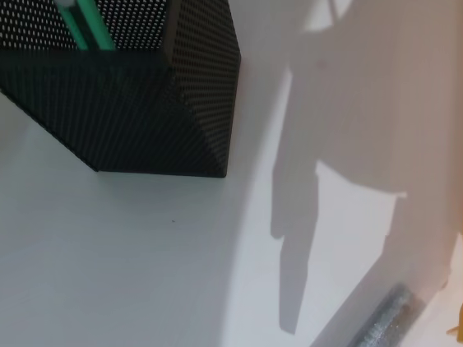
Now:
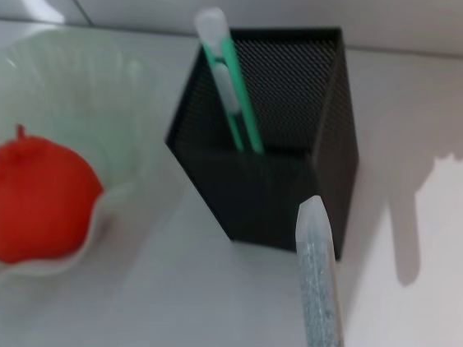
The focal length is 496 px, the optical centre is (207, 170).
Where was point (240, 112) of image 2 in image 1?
[75, 2]
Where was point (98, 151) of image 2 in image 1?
out of view
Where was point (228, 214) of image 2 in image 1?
[81, 140]
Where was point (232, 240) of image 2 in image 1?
[96, 171]
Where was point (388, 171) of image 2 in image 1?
[273, 66]
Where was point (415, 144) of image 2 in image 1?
[301, 30]
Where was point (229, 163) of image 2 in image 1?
[54, 71]
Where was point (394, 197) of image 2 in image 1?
[281, 97]
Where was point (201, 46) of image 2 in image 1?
out of view
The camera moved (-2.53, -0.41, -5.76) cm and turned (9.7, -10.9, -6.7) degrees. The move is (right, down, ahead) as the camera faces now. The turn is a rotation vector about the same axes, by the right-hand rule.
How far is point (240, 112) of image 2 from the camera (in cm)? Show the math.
Same point in image 1: (75, 2)
Lens distortion: small
Without the rotation = (75, 2) rotated by (-9.7, 10.9, 6.7) degrees = (190, 87)
Disparity in x = 190 - 240 = -50 px
Pixels from centre = 190 - 207 = -17 px
Depth = (focal length * move right - pixels from centre * move ahead) / disparity = (496 * (-2.53) - (-17) * (-5.76)) / (-50) = (-1254.88 - 97.92) / (-50) = -1352.8 / (-50) = 27.1 cm
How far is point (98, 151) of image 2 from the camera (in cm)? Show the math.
Same point in image 1: out of view, so can't triangulate
Depth ~ 39.9 cm
